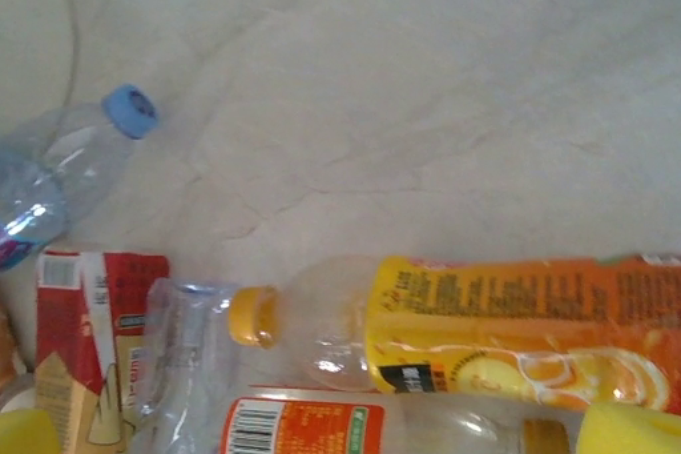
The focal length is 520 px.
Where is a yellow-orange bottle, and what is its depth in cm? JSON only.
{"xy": [567, 333], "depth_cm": 18.4}
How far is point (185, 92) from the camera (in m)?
0.349
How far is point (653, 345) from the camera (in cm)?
17.1
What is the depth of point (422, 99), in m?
0.278
